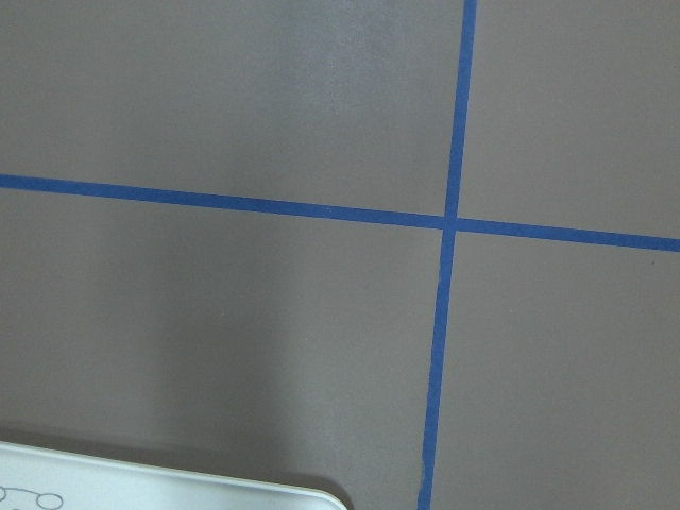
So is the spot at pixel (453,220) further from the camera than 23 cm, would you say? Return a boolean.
true
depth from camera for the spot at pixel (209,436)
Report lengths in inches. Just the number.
14.5
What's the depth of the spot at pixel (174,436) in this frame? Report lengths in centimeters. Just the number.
36.8
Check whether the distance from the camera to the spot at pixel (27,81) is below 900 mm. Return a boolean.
true
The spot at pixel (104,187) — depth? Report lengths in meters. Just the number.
0.367
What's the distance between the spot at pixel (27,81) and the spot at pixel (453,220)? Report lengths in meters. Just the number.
0.338
